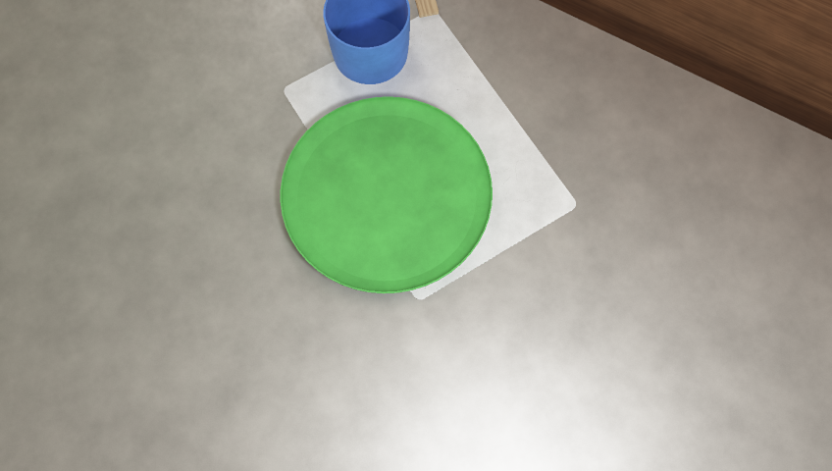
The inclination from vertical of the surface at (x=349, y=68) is 3°.
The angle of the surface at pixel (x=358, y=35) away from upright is 90°.
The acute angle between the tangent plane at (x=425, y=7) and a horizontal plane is 0°.
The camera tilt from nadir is 20°.
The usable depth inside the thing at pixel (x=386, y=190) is 1.4 centimeters.
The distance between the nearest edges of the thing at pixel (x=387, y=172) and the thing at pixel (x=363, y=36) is 2.8 centimeters.
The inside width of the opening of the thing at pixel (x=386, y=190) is 26.2 centimeters.
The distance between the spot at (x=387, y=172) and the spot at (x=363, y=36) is 20.2 centimeters.
